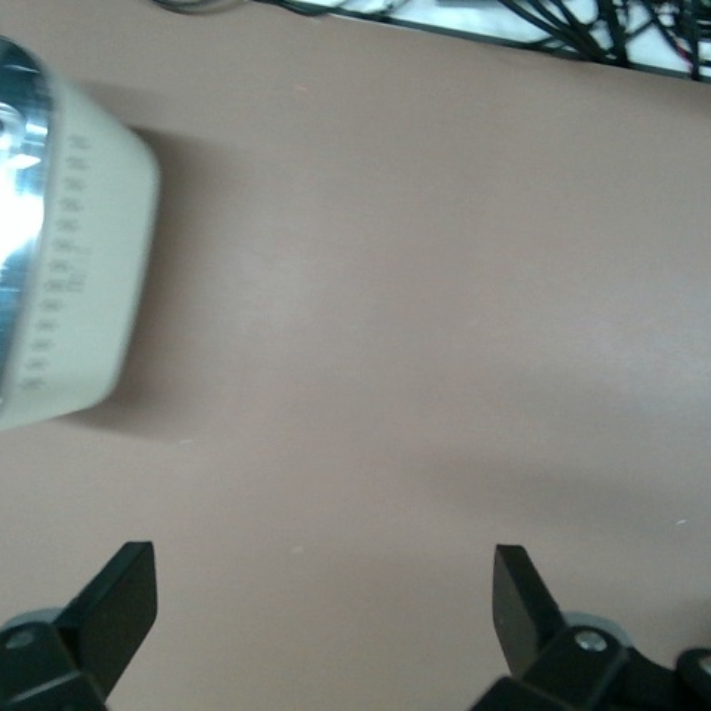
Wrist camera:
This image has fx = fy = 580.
[request] how far should the hand go to the side and up or down to be in front of the toaster
Report lengths in mm.
[reply] Left by 196 mm, up by 148 mm.
[request] how much further does the gripper need to advance to be level with the toaster
Report lengths in mm.
[reply] 196 mm.
